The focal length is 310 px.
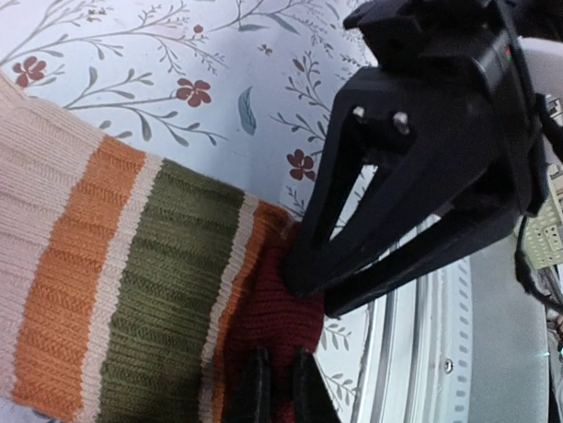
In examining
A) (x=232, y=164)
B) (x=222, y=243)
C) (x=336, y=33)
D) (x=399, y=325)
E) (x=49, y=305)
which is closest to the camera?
(x=49, y=305)

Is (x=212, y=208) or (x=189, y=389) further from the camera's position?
(x=212, y=208)

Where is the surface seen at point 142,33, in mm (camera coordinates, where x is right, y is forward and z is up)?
(-67, 124, 85)

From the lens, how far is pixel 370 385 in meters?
0.131

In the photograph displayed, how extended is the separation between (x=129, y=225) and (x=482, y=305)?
0.922 ft

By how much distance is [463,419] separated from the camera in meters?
0.167

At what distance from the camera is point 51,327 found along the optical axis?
0.061m

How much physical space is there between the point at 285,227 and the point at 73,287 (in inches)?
3.02

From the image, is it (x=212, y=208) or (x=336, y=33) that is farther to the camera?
(x=336, y=33)

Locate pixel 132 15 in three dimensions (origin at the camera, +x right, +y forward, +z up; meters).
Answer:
(-0.075, 0.123, 0.098)

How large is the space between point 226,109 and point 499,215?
120 millimetres

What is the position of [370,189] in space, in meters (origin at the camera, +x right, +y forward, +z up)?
(0.036, 0.124, 0.009)

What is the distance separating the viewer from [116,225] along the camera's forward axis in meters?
0.083

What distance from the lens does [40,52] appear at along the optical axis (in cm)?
9.0

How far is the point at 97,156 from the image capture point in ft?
0.282

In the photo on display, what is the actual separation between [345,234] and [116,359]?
0.073 meters

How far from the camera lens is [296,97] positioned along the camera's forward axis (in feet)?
0.569

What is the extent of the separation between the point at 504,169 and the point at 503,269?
1.017 feet

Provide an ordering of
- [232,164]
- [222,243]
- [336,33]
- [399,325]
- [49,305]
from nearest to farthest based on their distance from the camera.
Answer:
[49,305] → [222,243] → [232,164] → [399,325] → [336,33]

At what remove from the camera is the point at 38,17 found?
92 mm

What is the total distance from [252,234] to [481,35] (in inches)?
3.68

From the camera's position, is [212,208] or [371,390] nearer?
[212,208]

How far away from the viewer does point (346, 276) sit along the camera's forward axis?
92mm
